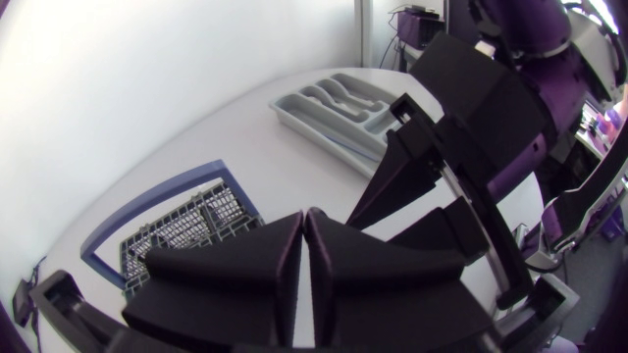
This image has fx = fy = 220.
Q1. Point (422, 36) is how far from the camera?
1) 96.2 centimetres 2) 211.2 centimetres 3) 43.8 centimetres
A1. 1

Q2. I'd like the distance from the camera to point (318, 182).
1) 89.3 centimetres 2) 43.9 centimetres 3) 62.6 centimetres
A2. 2

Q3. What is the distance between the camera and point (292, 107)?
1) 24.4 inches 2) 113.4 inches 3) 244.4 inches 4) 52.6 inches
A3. 1

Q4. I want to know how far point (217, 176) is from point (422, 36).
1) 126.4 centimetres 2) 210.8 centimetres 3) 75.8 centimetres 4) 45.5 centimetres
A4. 1

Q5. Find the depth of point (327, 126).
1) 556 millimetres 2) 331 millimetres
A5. 1

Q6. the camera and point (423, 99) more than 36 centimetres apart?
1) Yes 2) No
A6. 1

